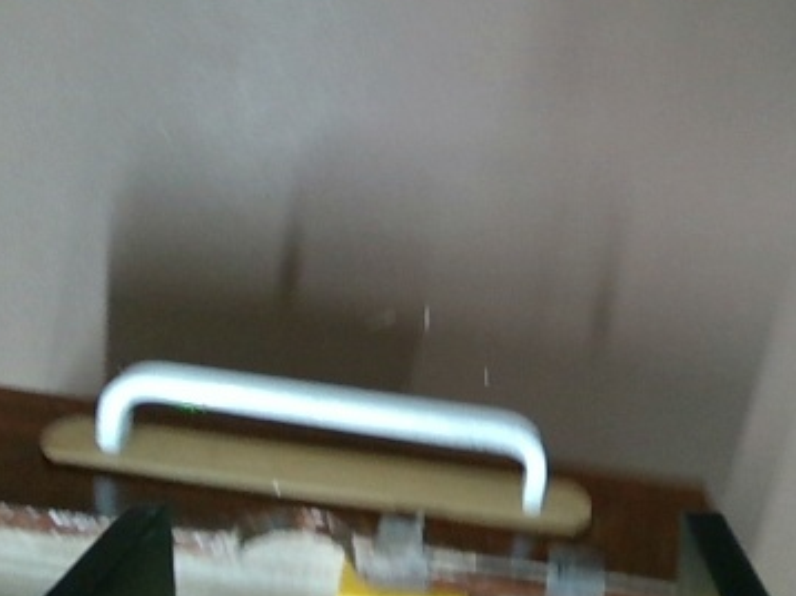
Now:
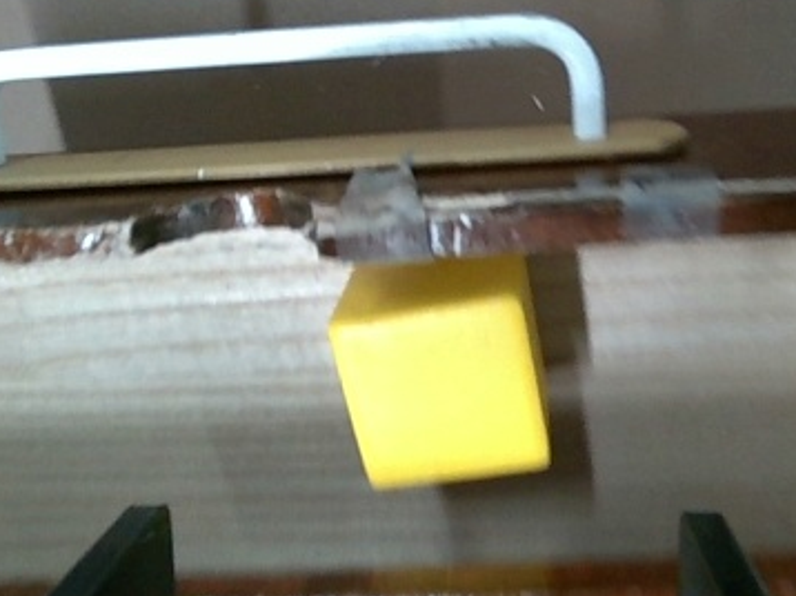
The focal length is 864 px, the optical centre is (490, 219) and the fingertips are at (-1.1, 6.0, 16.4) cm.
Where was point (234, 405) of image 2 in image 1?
out of view
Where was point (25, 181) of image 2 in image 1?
[152, 467]
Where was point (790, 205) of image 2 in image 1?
out of view
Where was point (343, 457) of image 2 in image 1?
out of view
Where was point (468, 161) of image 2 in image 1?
[455, 517]
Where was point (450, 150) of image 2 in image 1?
[442, 497]
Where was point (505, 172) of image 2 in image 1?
[477, 531]
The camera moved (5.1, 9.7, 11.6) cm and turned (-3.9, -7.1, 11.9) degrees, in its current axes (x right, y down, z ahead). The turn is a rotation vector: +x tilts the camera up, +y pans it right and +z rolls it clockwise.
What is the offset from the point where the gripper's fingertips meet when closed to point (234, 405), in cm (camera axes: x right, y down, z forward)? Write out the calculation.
In image 1: out of view, so can't triangulate
Depth by eye ≈ 27.6 cm
Right of the camera = (x - centre x) × depth / focal length = (234 - 490) × 27.6 / 864 = -8.2 cm
Down from the camera = (y - centre y) × depth / focal length = (405 - 219) × 27.6 / 864 = 5.9 cm
From the fingertips = (right, down, depth) - fingertips = (-8.2, 5.9, 27.6) - (-1.1, 6.0, 16.4) = (-7.1, -0.1, 11.2) cm
Between the fingers? no
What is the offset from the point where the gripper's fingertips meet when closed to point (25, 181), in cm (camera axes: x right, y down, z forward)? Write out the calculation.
In image 1: (152, 467)
Lens distortion: small
With the camera's turn undone = (152, 467) rotated by (3.9, 7.1, -11.9) degrees = (323, 447)
Shift in x = 323 - 25 = 298 px
Pixels from centre = 323 - 490 = -167 px
Depth = (focal length × move right - pixels from centre × move ahead) / shift = (864 × 5.1 - (-167) × 11.6) / 298 = (4406.4 - (-1937.2)) / 298 = 6343.6 / 298 = 21.3 cm
Right of the camera = (x - centre x) × depth / focal length = (25 - 490) × 21.3 / 864 = -11.5 cm
Down from the camera = (y - centre y) × depth / focal length = (181 - 219) × 21.3 / 864 = -0.9 cm
From the fingertips = (right, down, depth) - fingertips = (-11.5, -0.9, 21.3) - (-1.1, 6.0, 16.4) = (-10.4, -6.9, 4.9) cm
Between the fingers? no
